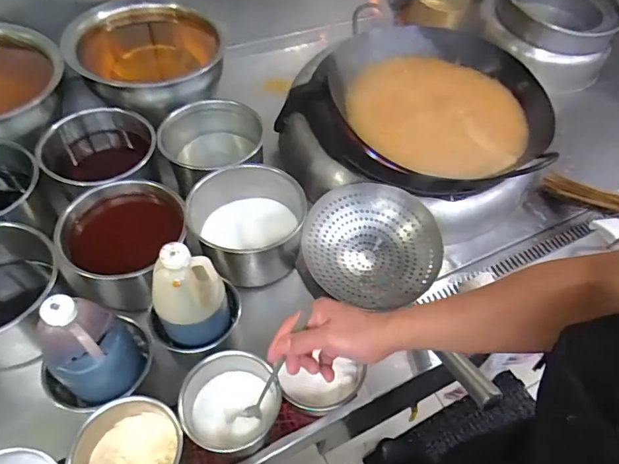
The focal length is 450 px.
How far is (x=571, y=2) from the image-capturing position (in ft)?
4.00

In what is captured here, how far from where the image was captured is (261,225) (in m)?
0.79

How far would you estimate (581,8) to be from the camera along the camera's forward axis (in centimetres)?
122.0

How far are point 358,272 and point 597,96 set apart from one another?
0.92 meters

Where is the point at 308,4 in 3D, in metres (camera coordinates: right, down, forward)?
(0.000, -0.635, 1.293)

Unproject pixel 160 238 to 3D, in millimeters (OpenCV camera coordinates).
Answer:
(-263, 13, 810)

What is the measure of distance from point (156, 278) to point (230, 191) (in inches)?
11.48

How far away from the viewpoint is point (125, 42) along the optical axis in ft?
3.73

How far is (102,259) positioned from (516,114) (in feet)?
2.69

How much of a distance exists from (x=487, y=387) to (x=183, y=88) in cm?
74.7

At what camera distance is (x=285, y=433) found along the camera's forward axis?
61.5 cm

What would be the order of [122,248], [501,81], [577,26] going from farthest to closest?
[577,26], [501,81], [122,248]

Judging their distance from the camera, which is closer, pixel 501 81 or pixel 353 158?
pixel 353 158

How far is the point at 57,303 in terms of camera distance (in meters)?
0.46

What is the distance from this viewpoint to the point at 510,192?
901mm

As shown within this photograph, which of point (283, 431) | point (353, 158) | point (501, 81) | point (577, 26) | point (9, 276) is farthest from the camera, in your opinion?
point (577, 26)

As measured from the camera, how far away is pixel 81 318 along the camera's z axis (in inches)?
19.25

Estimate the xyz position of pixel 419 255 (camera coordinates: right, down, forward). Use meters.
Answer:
(0.199, 0.042, 0.802)

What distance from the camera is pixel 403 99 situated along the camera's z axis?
3.034 feet

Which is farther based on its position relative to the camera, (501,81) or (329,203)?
(501,81)

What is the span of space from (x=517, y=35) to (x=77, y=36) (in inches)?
41.03

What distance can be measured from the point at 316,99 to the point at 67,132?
0.45 meters

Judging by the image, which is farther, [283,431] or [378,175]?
[378,175]
